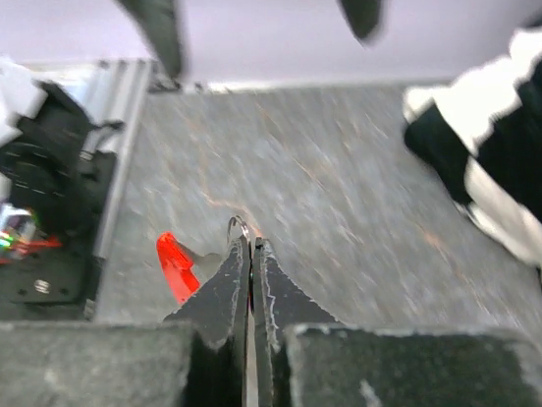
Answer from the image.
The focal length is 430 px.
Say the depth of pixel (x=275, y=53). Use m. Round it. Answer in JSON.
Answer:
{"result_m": 0.65}
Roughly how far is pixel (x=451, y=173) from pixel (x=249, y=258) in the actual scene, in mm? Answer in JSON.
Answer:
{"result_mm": 374}
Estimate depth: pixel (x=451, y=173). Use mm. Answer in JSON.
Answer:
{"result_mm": 442}
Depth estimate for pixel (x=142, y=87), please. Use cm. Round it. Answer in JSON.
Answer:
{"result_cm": 61}
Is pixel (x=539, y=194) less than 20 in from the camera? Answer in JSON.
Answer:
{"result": true}
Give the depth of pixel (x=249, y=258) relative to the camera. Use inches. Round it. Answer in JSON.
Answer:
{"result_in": 5}
